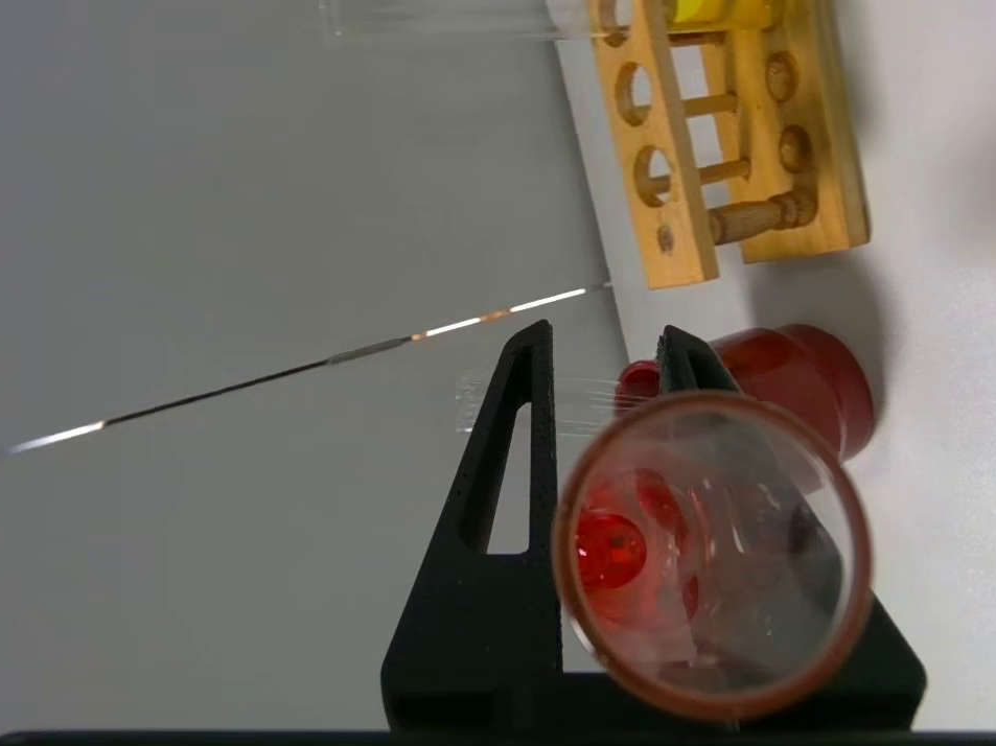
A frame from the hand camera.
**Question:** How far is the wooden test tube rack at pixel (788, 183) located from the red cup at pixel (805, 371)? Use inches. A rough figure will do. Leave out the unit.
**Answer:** 3

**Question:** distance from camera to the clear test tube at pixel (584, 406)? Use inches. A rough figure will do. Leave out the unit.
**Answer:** 19

